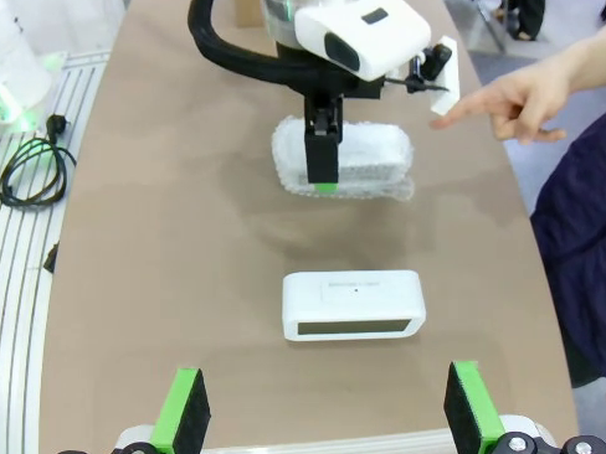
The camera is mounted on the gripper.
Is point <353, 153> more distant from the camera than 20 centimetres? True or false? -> True.
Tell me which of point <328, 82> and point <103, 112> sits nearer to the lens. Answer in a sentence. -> Point <328, 82> is in front.
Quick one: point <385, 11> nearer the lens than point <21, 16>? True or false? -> True.
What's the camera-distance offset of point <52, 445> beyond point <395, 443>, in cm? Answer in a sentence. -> It's 7.4 centimetres deeper.
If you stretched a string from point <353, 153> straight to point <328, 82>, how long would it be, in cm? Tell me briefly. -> Roughly 15.0 centimetres in a straight line.
